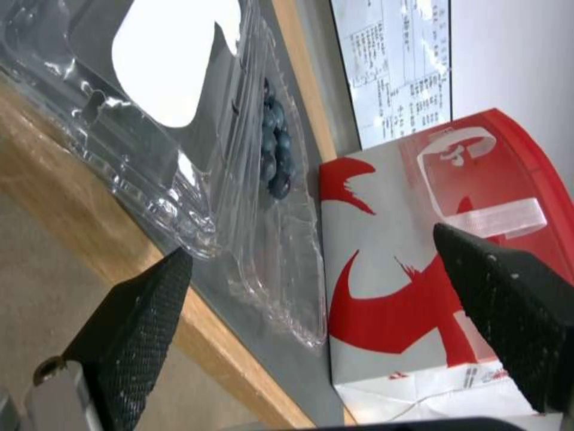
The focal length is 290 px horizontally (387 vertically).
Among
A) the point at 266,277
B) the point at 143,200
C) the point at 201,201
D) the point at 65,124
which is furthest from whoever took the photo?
the point at 266,277

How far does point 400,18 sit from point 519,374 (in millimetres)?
2739

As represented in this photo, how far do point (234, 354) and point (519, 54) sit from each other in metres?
3.293

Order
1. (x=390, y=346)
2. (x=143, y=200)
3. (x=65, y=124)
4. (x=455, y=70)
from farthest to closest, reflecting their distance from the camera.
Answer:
(x=455, y=70) → (x=390, y=346) → (x=143, y=200) → (x=65, y=124)

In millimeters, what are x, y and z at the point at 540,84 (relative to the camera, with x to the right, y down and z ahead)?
(2291, -904, 2595)

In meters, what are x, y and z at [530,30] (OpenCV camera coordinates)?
(2.023, -1.166, 2.395)

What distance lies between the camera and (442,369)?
31.0 centimetres

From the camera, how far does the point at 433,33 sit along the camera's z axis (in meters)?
2.417

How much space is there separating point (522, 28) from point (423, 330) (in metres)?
3.020

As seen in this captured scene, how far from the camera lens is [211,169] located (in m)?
0.179

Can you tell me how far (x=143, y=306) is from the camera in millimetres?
80

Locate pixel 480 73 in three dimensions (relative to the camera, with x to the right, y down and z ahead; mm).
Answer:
(1750, -979, 2601)

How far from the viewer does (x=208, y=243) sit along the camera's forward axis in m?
0.160

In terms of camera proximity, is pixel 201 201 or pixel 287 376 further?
pixel 287 376

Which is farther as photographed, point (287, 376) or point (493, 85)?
point (493, 85)

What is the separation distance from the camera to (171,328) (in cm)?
9.8

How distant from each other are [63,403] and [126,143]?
3.26 inches

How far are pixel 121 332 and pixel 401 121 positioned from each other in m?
3.167

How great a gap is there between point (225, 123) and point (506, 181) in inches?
13.30

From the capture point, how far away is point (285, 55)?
461mm

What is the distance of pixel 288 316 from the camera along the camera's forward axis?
0.797 feet

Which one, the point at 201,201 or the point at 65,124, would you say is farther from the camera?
the point at 201,201

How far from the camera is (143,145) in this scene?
0.421 feet
